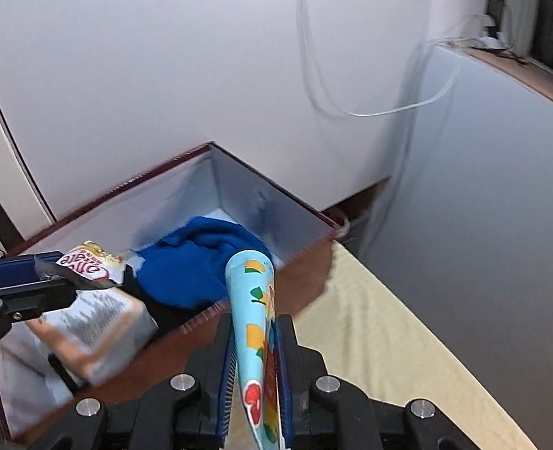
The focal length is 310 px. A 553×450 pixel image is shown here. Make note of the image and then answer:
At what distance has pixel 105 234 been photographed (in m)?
0.299

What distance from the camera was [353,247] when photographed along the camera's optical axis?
82.3cm

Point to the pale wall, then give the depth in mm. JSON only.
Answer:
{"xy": [164, 46], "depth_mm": 242}

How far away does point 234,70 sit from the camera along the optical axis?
303mm

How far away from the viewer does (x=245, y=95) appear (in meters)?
0.333

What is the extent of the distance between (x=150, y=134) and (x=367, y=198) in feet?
1.812

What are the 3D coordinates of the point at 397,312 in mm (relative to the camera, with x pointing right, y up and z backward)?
(127, -89, -295)

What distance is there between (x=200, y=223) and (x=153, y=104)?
0.436 feet

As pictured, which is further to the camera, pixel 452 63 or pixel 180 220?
pixel 452 63

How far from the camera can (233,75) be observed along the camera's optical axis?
30.8cm

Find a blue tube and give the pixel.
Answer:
[254,297]

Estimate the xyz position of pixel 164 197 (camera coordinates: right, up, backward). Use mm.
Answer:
(-126, 32, -334)

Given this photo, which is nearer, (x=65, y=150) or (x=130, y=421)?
(x=130, y=421)

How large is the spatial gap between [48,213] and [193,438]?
306 millimetres

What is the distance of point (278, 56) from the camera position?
32.3 centimetres

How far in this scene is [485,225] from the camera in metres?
0.495

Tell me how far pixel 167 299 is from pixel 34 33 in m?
0.271

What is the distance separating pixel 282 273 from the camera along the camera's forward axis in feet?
0.713

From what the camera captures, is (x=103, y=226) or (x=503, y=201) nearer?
(x=103, y=226)
